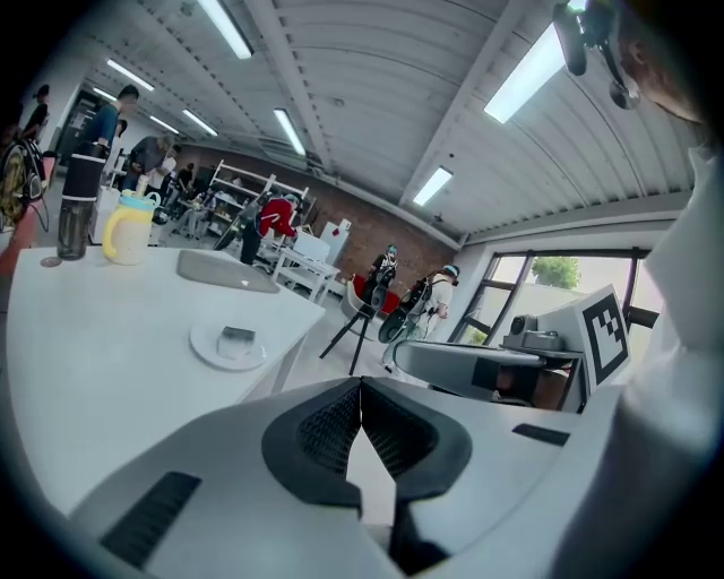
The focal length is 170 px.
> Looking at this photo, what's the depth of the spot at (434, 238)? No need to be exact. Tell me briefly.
Around 396 cm.
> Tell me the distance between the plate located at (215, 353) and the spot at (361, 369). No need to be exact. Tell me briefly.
~178 cm
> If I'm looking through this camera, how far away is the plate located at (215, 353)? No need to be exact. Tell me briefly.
Approximately 22 cm.
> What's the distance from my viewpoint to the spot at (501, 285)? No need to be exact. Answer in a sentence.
It's roughly 261 cm from the lens.
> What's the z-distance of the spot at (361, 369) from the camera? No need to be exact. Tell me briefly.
Looks like 181 cm.
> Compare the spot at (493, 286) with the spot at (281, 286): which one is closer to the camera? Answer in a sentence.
The spot at (281, 286) is the nearer one.
